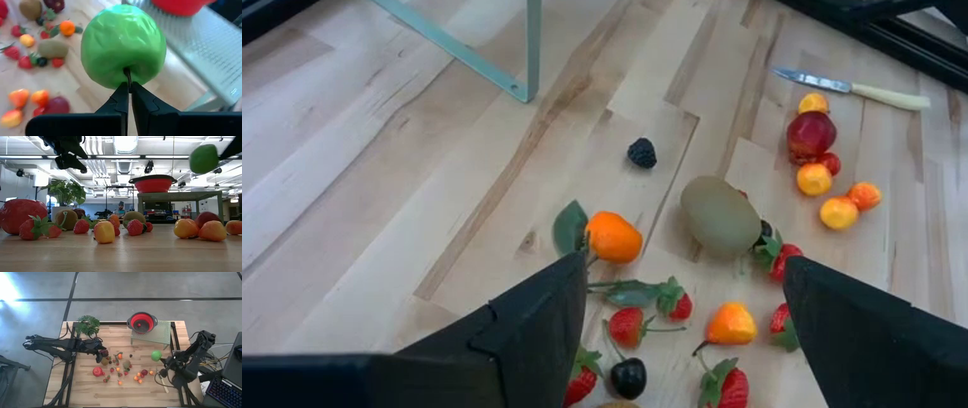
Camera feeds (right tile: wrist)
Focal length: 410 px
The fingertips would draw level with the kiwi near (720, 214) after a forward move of 199 mm.
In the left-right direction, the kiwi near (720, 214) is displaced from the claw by 44 mm right.
